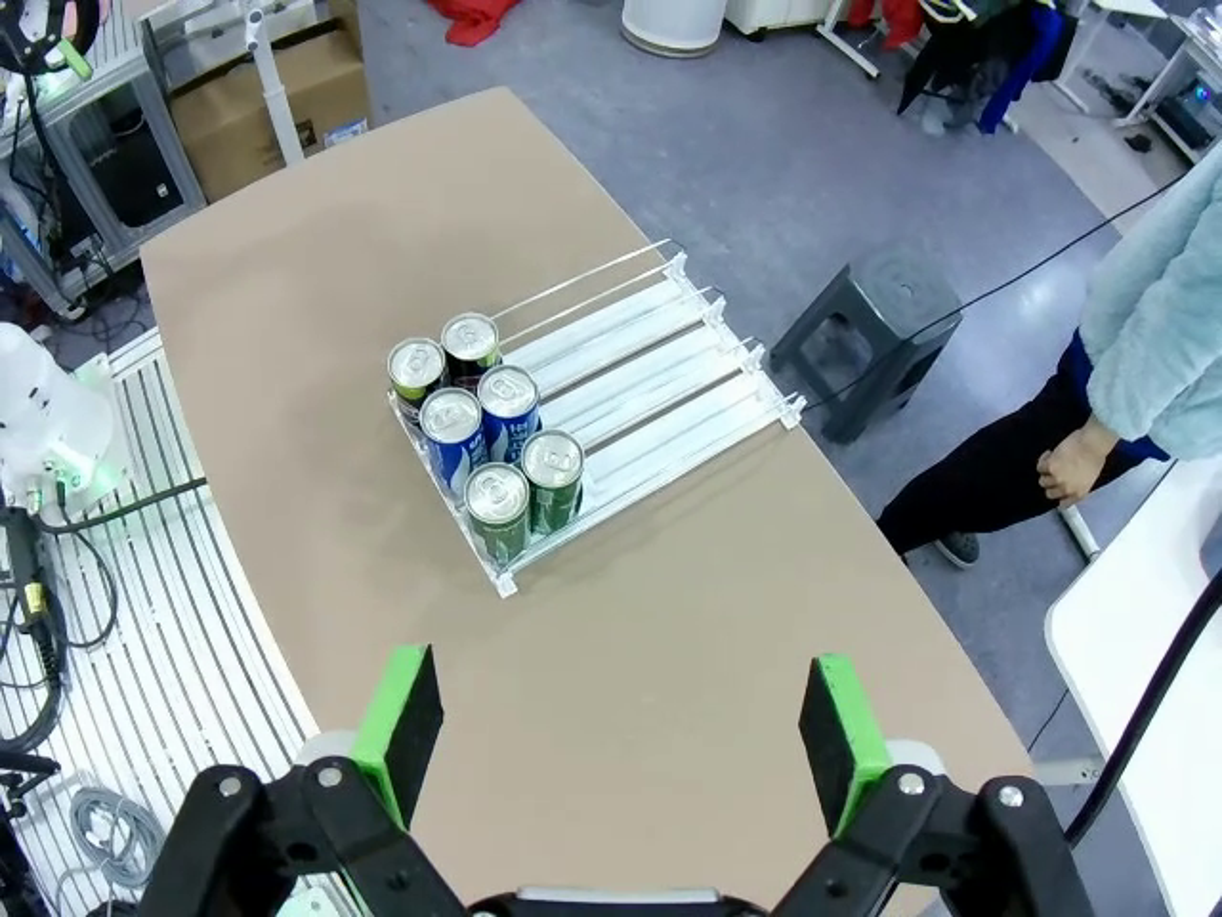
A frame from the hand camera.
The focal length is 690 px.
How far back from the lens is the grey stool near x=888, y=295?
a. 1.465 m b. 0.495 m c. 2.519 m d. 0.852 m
a. 1.465 m
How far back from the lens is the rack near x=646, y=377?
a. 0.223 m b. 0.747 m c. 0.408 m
b. 0.747 m
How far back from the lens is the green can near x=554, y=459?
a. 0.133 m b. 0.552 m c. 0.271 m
b. 0.552 m
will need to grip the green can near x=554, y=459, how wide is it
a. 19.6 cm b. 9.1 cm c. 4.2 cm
c. 4.2 cm
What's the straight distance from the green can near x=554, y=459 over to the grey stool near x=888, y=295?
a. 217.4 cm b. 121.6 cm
b. 121.6 cm
